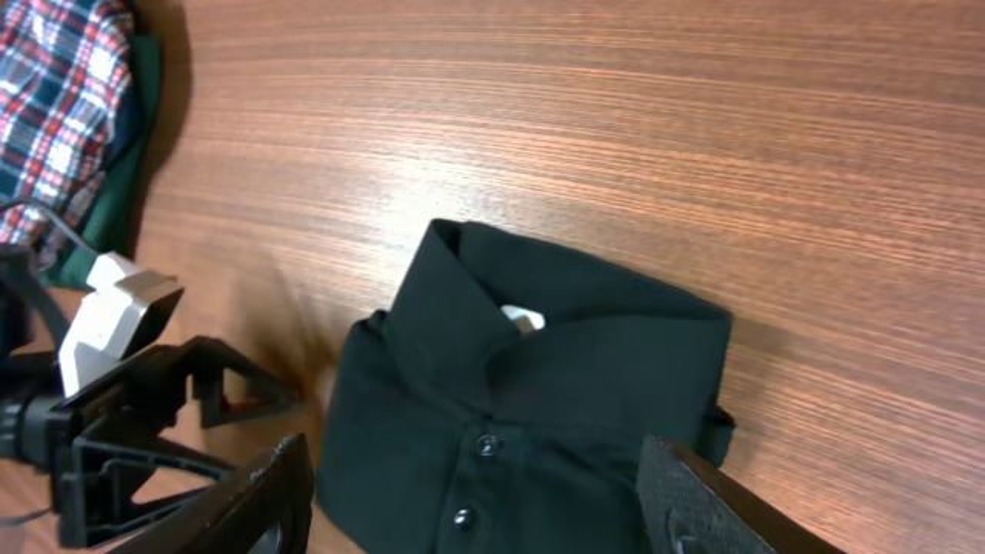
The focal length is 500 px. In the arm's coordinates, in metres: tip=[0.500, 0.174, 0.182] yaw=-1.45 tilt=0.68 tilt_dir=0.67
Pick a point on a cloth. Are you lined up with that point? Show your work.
Cloth: pixel (494, 417)
Spot straight below the gripper: (616, 391)
Gap right in the picture ≈ -0.063 m
Gap up in the picture ≈ -0.016 m
Picture right, in the arm's axes = (cos(yaw), sin(yaw)) = (cos(-1.45), sin(-1.45)) = (0.121, -0.993)
Picture up, in the arm's axes = (-sin(yaw), cos(yaw)) = (0.993, 0.121)
Move = gap right * picture right + gap up * picture up = -0.063 * (0.121, -0.993) + (-0.016) * (0.993, 0.121) = (-0.024, 0.061) m
Target = tip + move = (0.500, 0.174) + (-0.024, 0.061) = (0.476, 0.235) m
Distance to move = sqrt((-0.024)^2 + 0.061^2) = 0.066 m
Lined up (within 0.02 m)? 0.066 >= 0.02, so no
